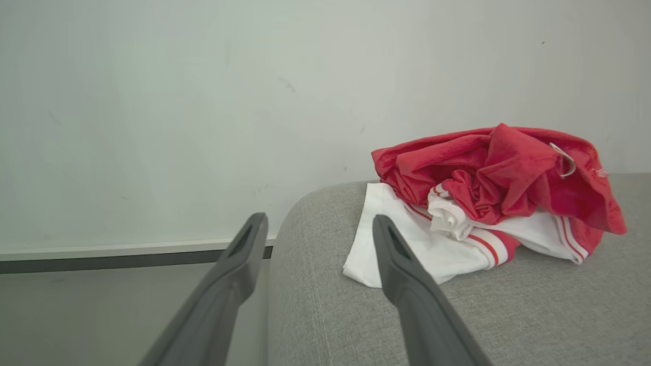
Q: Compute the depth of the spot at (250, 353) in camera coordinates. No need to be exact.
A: 0.47 m
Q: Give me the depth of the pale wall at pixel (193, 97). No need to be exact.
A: 0.49 m
